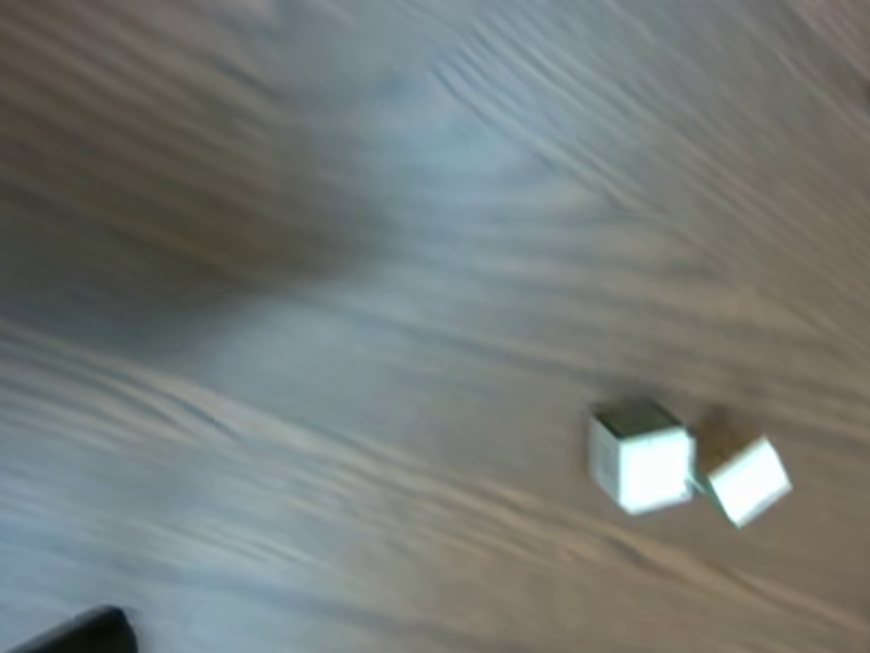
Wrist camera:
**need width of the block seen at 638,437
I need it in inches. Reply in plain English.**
roughly 1.6 in

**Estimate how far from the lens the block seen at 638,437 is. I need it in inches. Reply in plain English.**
Estimated at 10.8 in.

